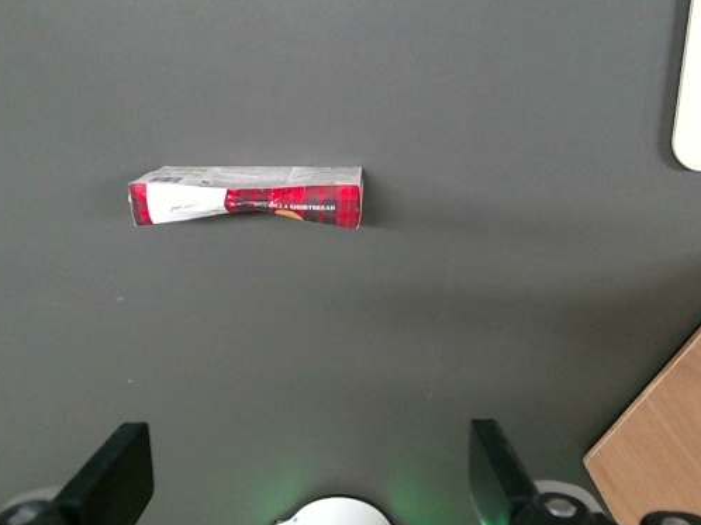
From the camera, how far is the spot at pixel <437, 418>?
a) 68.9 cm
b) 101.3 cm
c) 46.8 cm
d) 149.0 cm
a) 68.9 cm
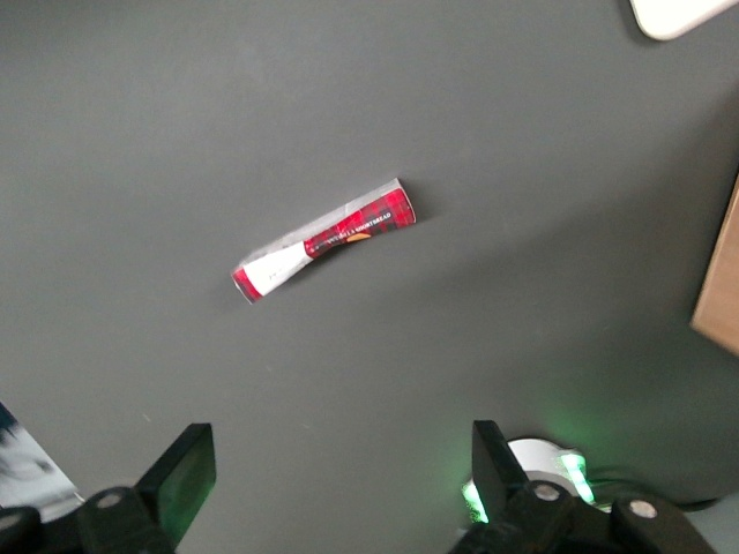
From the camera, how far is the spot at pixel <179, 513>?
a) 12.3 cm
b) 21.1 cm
a) 12.3 cm
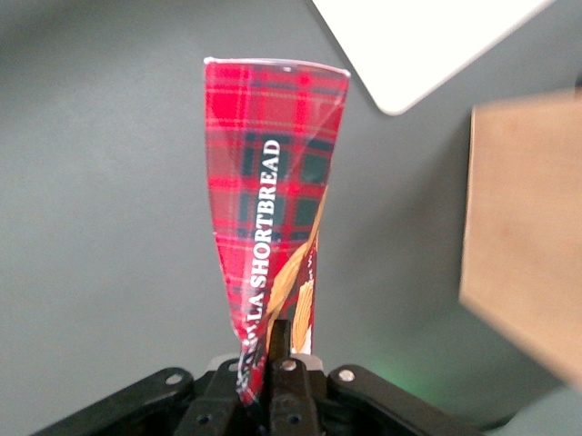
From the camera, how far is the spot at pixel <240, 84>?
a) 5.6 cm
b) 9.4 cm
b) 9.4 cm
